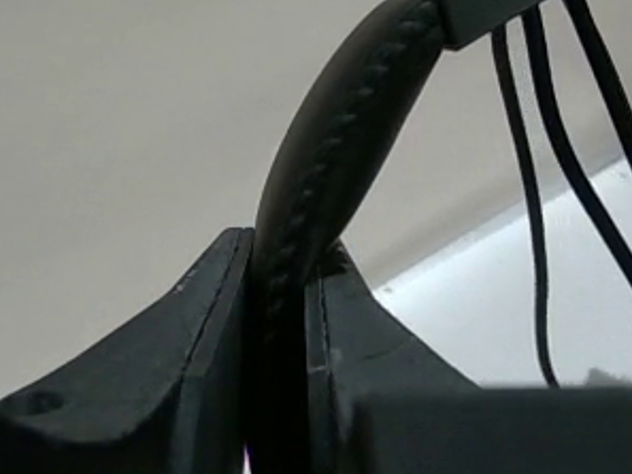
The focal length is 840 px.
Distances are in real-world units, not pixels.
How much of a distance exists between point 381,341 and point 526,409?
0.06 metres

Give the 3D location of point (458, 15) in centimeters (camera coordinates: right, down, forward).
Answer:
(2.0, -3.1, 11.3)

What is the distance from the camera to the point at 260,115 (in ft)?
2.24

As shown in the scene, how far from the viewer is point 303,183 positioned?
4.54 inches

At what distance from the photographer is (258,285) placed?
0.12 metres

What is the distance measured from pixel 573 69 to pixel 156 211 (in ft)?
1.58

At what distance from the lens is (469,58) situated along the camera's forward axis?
780mm

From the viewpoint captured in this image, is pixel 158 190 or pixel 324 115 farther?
pixel 158 190

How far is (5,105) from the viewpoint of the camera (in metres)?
0.56

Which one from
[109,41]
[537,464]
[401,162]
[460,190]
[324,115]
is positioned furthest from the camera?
[460,190]

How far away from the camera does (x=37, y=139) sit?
0.58m

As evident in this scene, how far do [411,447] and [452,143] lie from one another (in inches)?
32.27

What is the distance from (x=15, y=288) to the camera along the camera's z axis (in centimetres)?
64.9

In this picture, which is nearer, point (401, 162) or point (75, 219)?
point (75, 219)

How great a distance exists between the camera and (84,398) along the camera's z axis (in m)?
0.08

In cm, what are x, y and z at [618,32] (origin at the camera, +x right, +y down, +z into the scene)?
(33.5, -22.6, 90.1)

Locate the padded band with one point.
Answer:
(354, 92)

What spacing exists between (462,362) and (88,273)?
0.36 m
